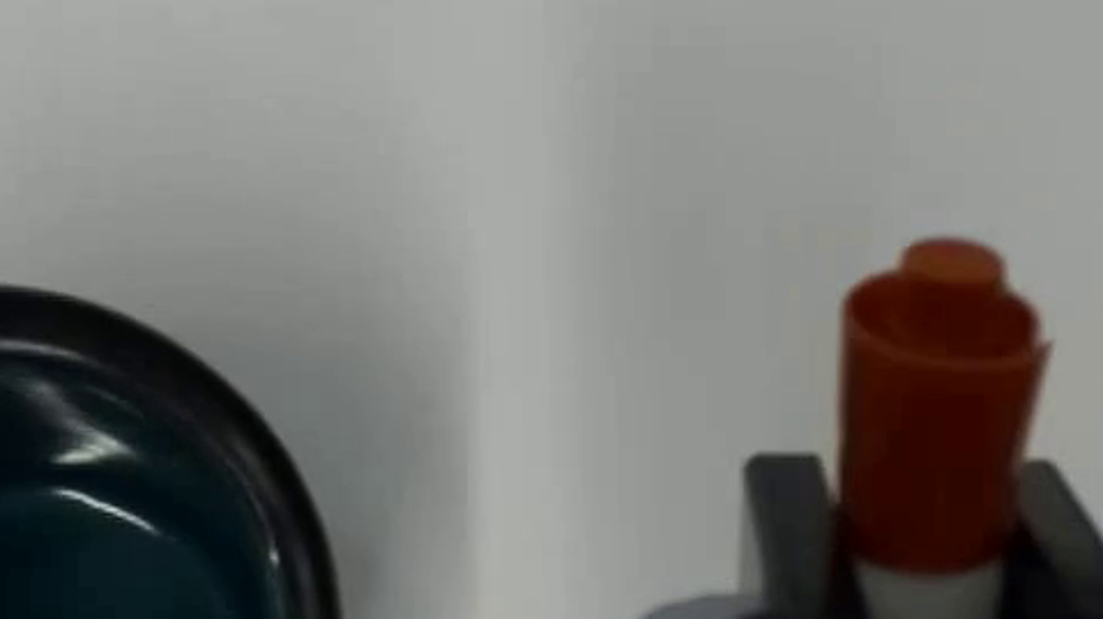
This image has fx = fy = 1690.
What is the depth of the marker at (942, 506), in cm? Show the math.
Real size ~ 1.6 cm
Edges: (841, 501), (1016, 510)
Apparent size = sqrt((1016 - 841)**2 + (510 - 501)**2) = 175 px
Distance from the camera = focal length * real size / apparent size = 1690 * 1.6 / 175 = 15.5 cm
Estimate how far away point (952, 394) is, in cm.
14.7
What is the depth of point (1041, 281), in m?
0.371
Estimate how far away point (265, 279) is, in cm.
34.0
